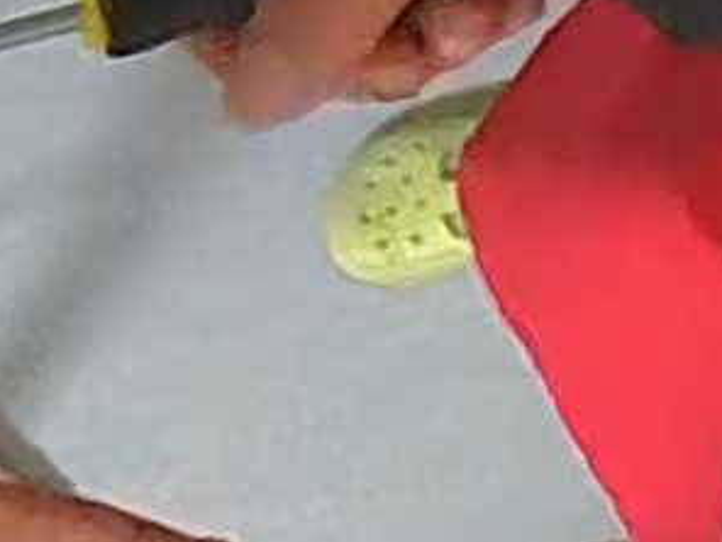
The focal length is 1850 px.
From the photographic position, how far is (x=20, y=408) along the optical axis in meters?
1.24

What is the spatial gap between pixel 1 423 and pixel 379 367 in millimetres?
262

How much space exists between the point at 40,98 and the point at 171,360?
0.20 metres

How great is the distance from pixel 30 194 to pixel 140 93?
10.4 centimetres

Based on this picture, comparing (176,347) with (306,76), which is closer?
(306,76)

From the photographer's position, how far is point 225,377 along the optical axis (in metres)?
1.27

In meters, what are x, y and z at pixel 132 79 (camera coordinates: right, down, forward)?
(-0.160, -0.134, 1.285)

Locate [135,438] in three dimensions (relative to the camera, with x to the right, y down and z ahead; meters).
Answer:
(-0.154, 0.114, 1.251)

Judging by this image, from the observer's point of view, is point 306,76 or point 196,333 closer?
point 306,76

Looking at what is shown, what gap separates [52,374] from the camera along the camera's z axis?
1.25 metres

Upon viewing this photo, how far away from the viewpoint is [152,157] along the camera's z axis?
4.227ft

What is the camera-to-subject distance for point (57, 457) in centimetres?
123.8

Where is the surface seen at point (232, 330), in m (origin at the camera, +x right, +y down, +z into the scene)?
(-0.089, 0.041, 1.278)

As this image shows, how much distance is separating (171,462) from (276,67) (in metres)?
0.96

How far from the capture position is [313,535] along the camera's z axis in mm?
1241

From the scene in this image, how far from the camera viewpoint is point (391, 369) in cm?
128.1

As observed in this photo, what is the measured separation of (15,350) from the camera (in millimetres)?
1248

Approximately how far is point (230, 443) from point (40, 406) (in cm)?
13.2

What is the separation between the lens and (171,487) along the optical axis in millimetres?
1249
